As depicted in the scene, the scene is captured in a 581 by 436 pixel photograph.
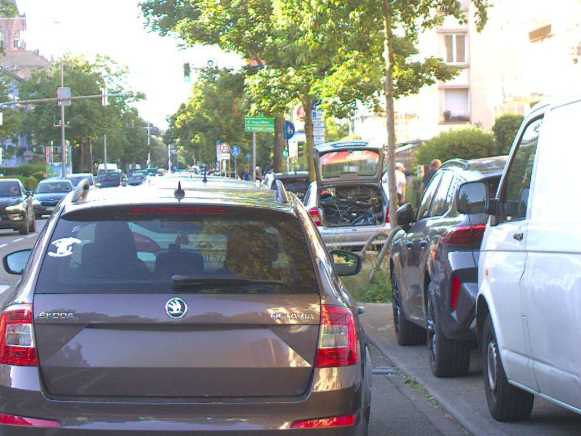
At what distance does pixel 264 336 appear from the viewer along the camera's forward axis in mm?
8103

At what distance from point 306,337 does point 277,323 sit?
5.5 inches

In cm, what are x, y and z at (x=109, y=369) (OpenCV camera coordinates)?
(-75, 62, 810)

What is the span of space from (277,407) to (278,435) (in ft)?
0.39

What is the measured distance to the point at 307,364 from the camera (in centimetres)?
813

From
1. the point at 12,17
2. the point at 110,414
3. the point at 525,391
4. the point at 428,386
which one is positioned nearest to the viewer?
the point at 110,414

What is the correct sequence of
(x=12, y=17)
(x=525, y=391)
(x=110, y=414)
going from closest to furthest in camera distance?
(x=110, y=414)
(x=525, y=391)
(x=12, y=17)

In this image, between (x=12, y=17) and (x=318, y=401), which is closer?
(x=318, y=401)

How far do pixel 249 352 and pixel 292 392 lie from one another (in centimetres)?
25

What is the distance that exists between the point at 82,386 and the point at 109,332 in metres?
0.27

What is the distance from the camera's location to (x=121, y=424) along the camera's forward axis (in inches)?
315

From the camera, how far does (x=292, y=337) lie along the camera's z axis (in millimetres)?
8114

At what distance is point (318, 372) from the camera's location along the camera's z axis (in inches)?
320

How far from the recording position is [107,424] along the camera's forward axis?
26.3ft

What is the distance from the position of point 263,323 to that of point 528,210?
3812mm

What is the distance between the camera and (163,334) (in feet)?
25.7

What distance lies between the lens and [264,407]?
808 centimetres

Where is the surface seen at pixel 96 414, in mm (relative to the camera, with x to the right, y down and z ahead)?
(-790, 797, 8003)

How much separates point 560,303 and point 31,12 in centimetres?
3747

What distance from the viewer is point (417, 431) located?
39.2ft

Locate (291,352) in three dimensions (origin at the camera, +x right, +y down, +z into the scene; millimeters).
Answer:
(1, 552, 8160)

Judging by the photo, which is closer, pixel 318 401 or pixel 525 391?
pixel 318 401
